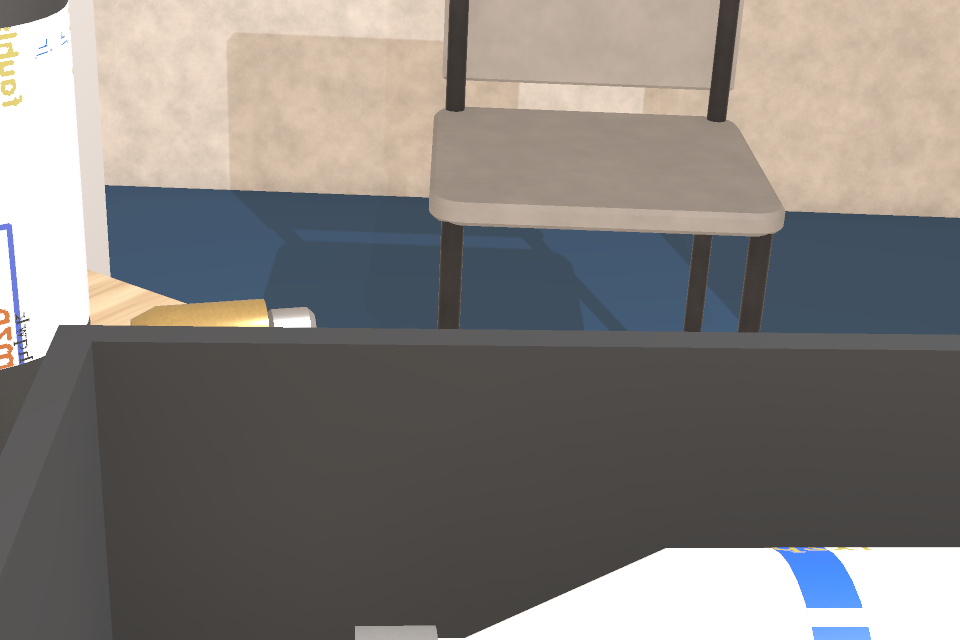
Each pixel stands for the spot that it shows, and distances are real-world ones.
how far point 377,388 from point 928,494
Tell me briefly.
Best guess: 10.7cm.
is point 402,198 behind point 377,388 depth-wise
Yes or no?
yes
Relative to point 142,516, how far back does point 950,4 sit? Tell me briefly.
By about 272.9cm.
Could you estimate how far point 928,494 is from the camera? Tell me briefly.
Roughly 28.3cm.
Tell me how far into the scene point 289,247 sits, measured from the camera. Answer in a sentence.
It's 286.7cm away.
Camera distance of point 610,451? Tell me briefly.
Roughly 27.5cm.
